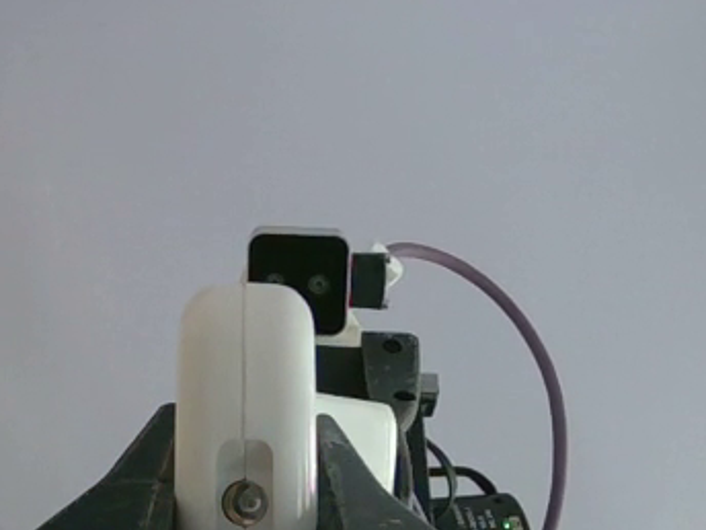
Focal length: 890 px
1. Estimate the real-world distance between the surface at (68, 477) and the surface at (198, 270). Give it in centimeters. A rough figure will do.
24 cm
2. Depth of the surface at (198, 270) from the viewer? Give it in centimeters. A rough figure will do.
88 cm
3. Find the distance between the surface at (444, 196) and the camera. Give it in centimeters. A rough figure will do.
95 cm
4. is the surface at (105, 325) behind the surface at (507, 79) depth-wise
(Y/N)
N
5. Guess how far the surface at (68, 477) is from the lens. Give it in centimeters. A rough figure will do.
81 cm
6. what depth is the surface at (657, 159) at
Give it in centimeters. A rough figure will do.
100 cm
7. What's the range from the camera to the surface at (122, 498)? Give it in centimeters. A rough figure will do.
10 cm
